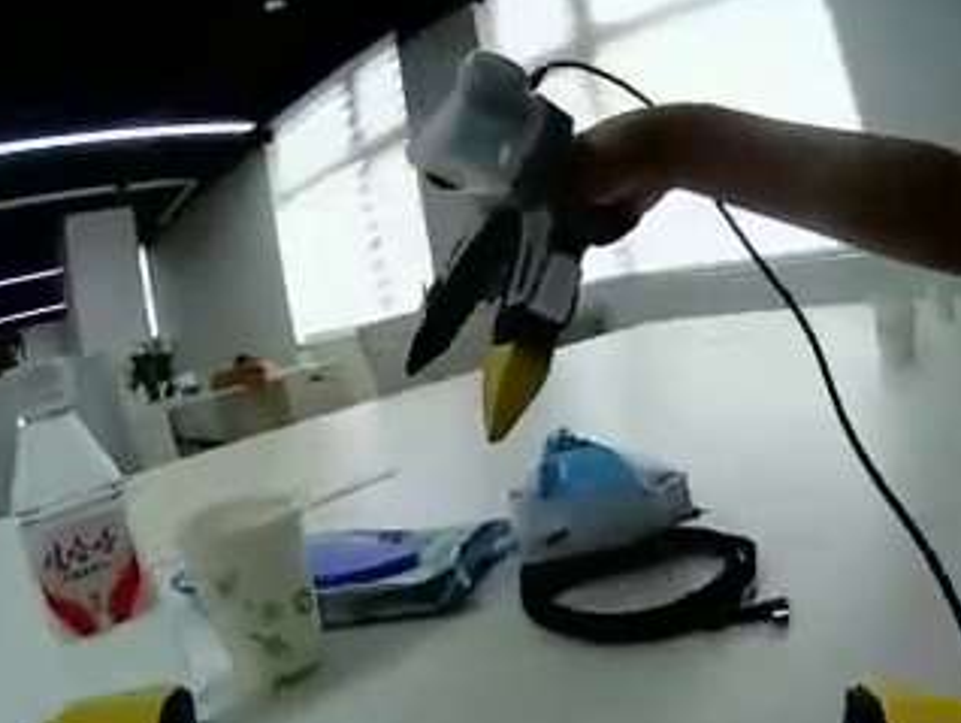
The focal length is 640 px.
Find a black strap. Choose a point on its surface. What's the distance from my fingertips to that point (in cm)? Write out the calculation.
Where the fingertips would meet: at (523, 646), depth ≈ 12.4 cm
Black strap: at (723, 600), depth ≈ 28.5 cm
Forward = object depth − fingertip depth = 28.5 − 12.4 = 16.1 cm
Right of the fingertips ≈ 9.1 cm
Down from the fingertips ≈ 4.5 cm
Distance = √(forward² + right² + down²) = √(16.1² + 9.1² + 4.5²) = 19.0 cm
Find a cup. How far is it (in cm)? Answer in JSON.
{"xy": [240, 546], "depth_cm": 26.5}
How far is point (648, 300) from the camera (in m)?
2.819
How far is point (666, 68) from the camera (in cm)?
246.8
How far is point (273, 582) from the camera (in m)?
0.275
